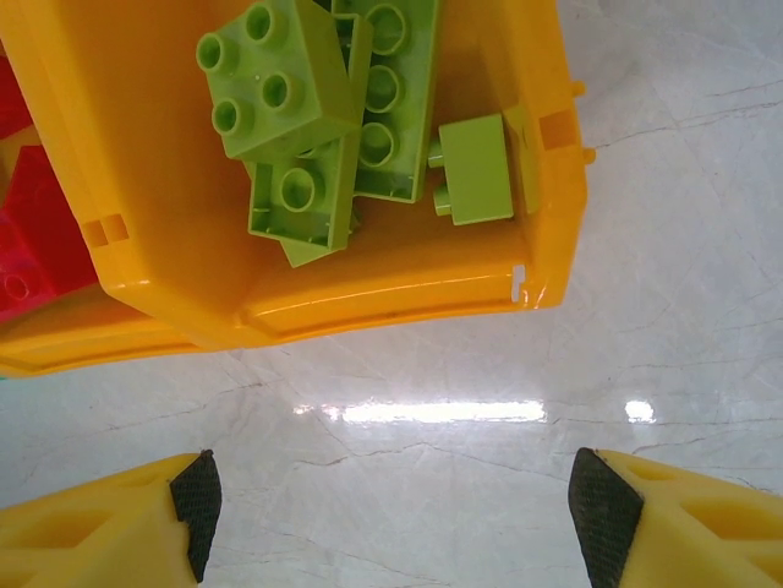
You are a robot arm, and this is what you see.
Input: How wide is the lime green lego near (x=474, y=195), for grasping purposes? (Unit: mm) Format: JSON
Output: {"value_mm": 19}
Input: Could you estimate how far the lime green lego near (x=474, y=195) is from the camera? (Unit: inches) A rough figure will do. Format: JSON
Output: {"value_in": 6}
